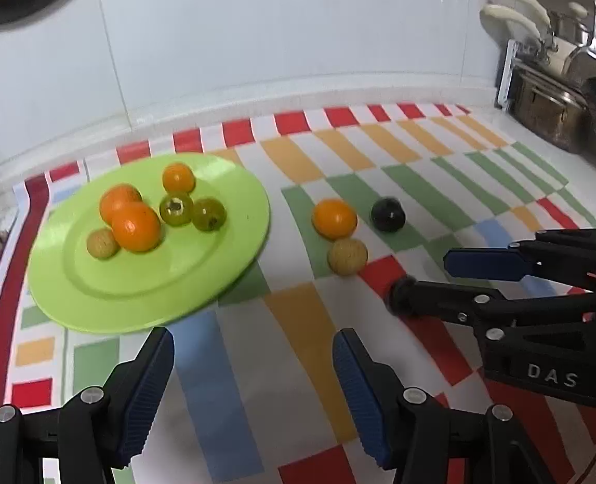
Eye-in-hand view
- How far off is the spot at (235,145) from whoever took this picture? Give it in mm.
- 371 millimeters.
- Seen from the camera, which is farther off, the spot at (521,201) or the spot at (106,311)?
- The spot at (521,201).
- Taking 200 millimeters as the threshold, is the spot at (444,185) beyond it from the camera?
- Yes.
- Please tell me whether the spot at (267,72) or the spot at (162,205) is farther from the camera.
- The spot at (267,72).
